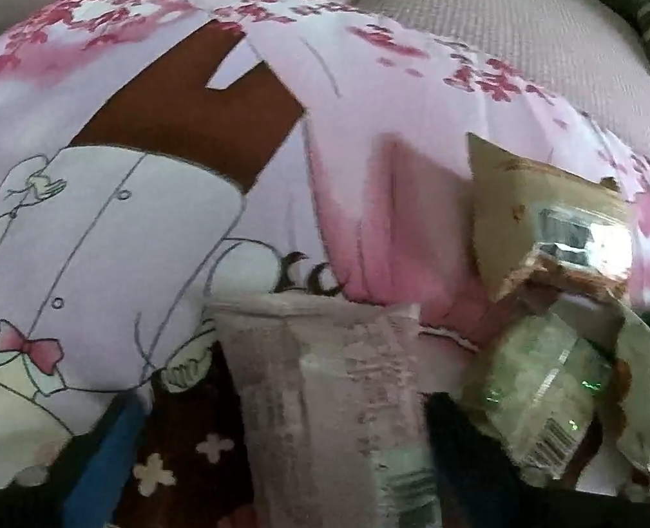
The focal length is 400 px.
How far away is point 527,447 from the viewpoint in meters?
0.104

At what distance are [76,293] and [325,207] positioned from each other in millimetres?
90

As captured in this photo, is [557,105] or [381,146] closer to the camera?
[381,146]

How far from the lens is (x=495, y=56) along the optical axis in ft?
0.784

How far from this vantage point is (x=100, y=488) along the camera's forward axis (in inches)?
2.64

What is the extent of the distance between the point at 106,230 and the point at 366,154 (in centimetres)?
10.4

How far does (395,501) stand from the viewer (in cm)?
8.0

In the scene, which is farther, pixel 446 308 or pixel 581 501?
pixel 446 308

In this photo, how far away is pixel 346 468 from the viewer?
8.2cm

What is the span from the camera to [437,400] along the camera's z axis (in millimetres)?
98

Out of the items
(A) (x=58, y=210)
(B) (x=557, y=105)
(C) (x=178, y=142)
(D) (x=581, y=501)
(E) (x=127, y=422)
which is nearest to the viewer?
(D) (x=581, y=501)

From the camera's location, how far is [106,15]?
18.6 centimetres

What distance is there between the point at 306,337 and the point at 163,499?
2.64 inches

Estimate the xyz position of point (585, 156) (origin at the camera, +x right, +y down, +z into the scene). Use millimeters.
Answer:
(164, -69, 201)

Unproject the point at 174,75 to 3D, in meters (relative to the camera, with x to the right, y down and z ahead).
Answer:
(-0.067, -0.089, 0.159)

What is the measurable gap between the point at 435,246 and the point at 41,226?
0.476 ft

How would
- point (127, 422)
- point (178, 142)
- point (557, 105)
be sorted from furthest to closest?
point (557, 105)
point (178, 142)
point (127, 422)

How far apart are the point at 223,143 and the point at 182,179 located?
0.075 ft

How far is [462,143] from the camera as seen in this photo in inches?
7.00

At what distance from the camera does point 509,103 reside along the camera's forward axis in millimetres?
206

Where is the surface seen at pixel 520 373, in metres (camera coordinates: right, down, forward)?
(0.065, 0.034, 0.115)

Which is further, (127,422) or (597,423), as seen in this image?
(597,423)

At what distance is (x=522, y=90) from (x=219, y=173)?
0.203 meters
